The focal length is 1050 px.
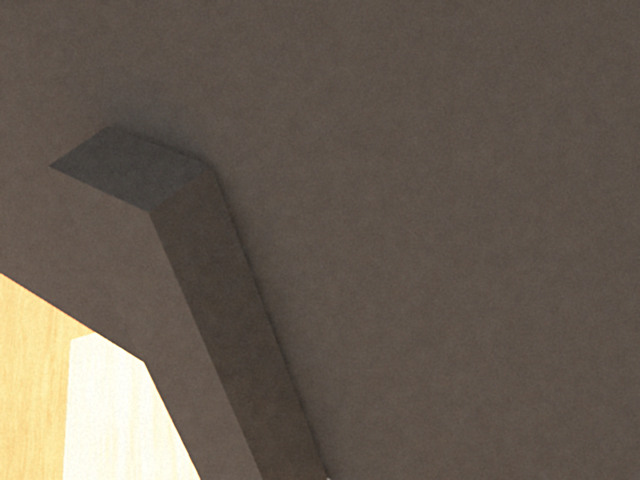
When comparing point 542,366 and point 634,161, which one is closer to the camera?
point 634,161

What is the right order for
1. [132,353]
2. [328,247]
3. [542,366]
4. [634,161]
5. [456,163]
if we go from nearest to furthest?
[634,161] < [456,163] < [542,366] < [328,247] < [132,353]

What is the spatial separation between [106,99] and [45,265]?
0.182 meters

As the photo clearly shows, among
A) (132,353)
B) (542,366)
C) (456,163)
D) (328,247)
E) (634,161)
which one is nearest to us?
(634,161)

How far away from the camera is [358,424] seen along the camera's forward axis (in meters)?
0.354

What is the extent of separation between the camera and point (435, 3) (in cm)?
20.7

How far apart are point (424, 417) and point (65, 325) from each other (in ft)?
5.137

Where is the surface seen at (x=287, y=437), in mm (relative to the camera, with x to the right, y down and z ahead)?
(-12, 71, 377)

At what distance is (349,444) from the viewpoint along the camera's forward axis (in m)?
0.370

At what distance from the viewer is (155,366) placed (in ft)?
1.259

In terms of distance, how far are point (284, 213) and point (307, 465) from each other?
4.98 inches

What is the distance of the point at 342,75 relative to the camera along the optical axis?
0.243 metres

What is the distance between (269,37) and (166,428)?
0.421 metres

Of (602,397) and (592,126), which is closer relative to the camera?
(592,126)

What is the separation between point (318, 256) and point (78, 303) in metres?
0.230

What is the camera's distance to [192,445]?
41.1 centimetres

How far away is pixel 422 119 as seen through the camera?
231mm

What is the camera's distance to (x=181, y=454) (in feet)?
2.016

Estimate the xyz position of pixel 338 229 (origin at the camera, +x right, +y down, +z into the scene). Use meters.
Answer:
(0.005, -0.003, 0.286)

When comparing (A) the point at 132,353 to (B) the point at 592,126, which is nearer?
(B) the point at 592,126

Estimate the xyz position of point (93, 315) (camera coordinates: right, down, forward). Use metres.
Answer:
(-0.107, 0.036, 0.496)

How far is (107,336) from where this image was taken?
0.500 meters

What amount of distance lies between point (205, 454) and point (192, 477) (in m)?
0.202
